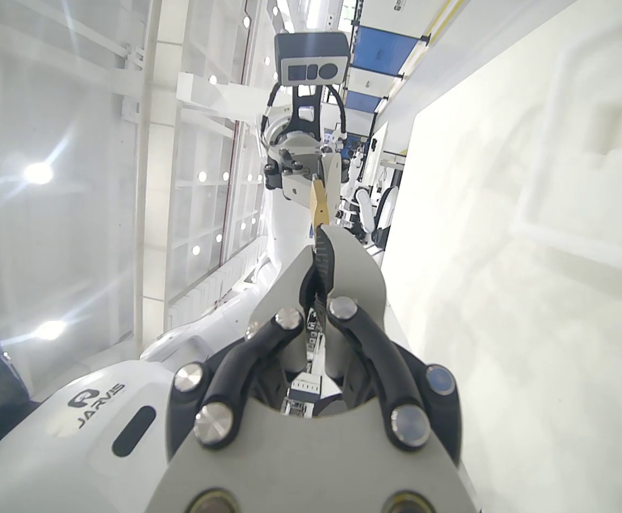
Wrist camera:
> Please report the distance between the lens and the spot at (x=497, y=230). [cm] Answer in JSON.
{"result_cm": 36.0}
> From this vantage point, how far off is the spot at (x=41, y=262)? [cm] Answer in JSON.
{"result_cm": 259.3}
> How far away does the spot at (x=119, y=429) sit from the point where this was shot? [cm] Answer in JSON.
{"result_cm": 30.8}
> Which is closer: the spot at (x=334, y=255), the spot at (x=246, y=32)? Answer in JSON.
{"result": "spot at (x=334, y=255)"}
